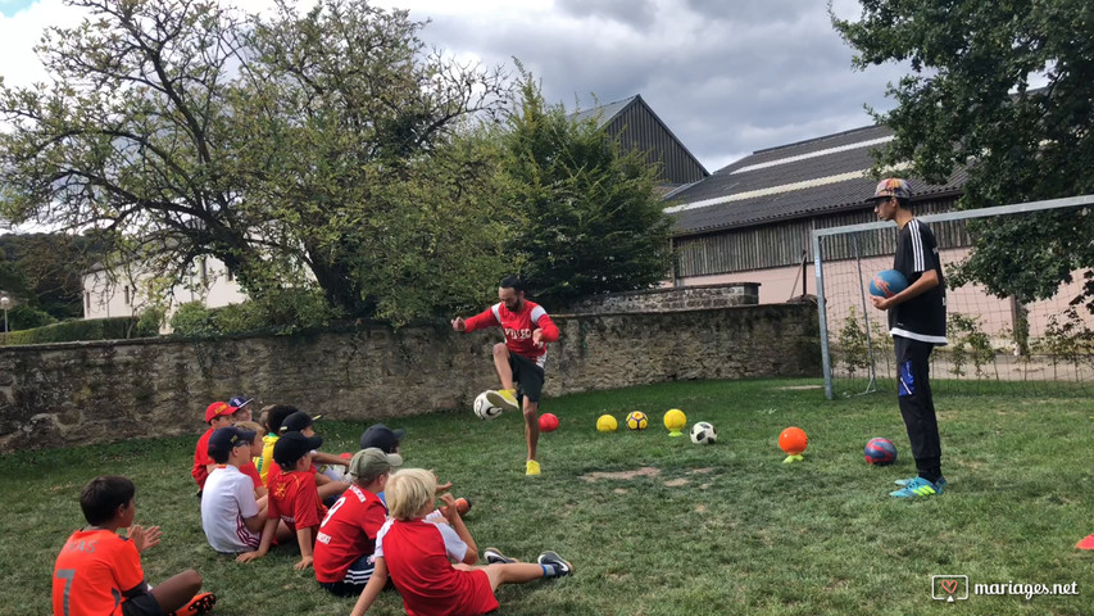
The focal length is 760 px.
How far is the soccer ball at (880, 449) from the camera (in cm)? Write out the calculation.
Endpoints: (863, 451), (897, 451)
True size ≈ 30.5 cm
Size in the image = 897 − 863 = 34 px
Depth = focal length × true size ÷ size in the image = 760 × 30.5 ÷ 34 = 681.8 cm
